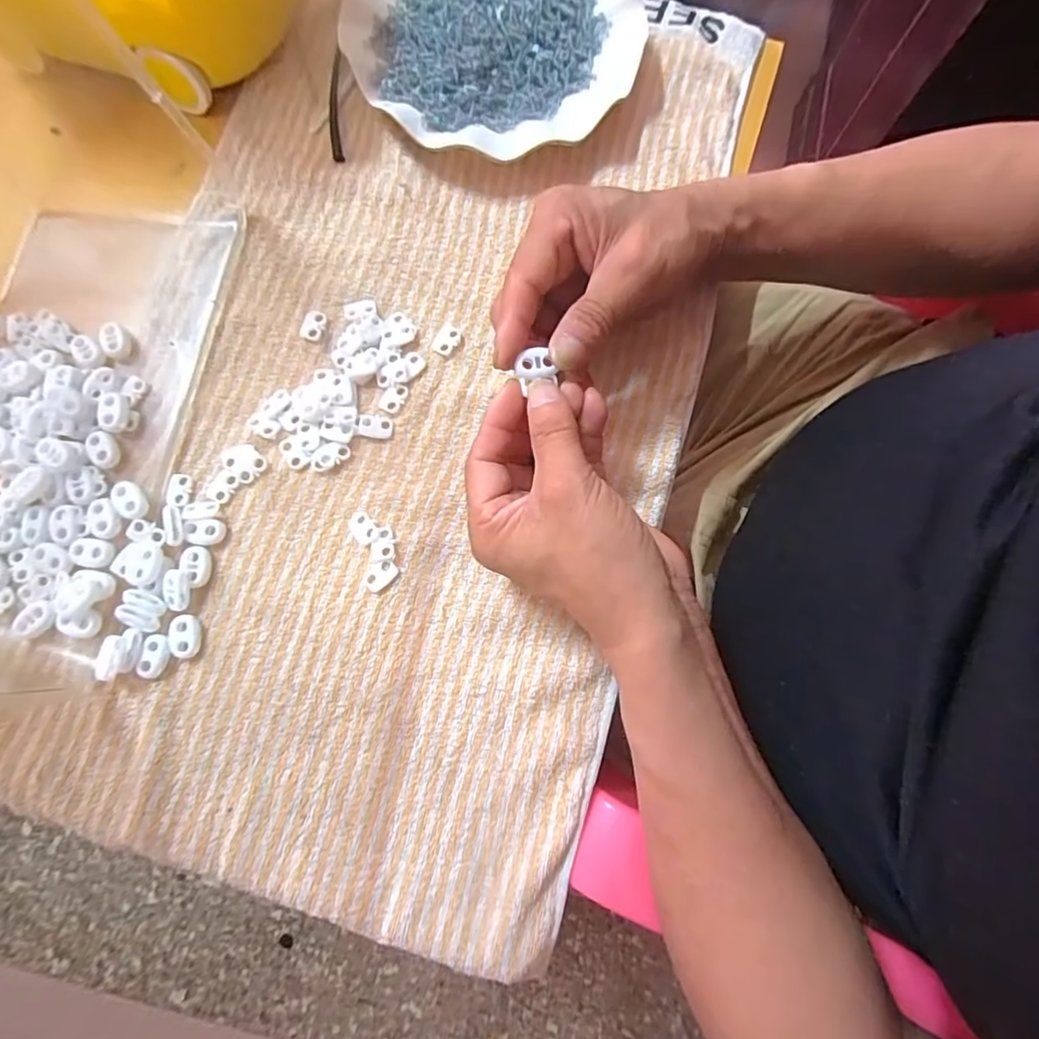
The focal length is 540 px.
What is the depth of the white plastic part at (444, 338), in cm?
32.5
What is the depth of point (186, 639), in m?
0.286
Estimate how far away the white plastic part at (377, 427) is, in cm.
31.2
